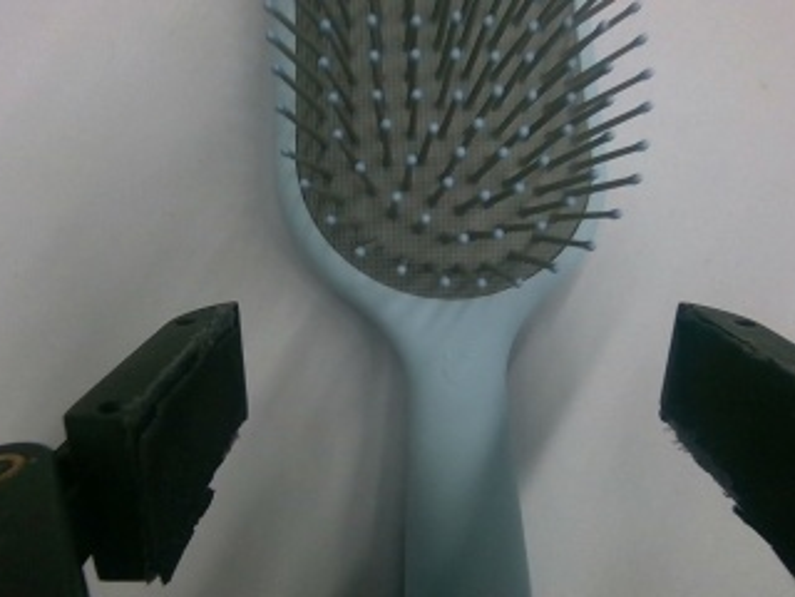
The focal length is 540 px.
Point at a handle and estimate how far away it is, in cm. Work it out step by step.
Pixel: (463, 558)
Endpoints: (409, 467), (511, 466)
Apparent size = sqrt((511 - 409)^2 + (467 - 466)^2) = 102 px
Actual size ≈ 1.8 cm
Depth = focal length * actual size / apparent size = 540 * 1.8 / 102 = 9.5 cm
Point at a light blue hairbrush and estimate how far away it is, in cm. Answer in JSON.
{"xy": [445, 93], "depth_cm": 9.4}
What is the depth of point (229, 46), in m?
0.131
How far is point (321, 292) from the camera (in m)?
0.126
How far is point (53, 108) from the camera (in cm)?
12.5
